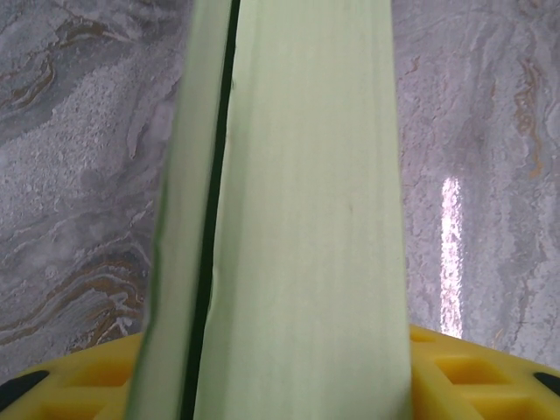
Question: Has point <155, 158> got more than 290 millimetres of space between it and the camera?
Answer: No.

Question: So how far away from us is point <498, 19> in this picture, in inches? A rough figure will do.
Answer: Looks like 8 inches.

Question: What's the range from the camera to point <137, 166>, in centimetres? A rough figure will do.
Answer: Point <137, 166> sits about 18 centimetres away.

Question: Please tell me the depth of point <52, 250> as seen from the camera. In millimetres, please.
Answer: 171 millimetres from the camera.

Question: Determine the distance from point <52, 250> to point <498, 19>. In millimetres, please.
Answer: Straight line: 291 millimetres.

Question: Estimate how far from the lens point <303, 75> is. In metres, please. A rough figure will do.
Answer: It's roughly 0.07 metres from the lens.

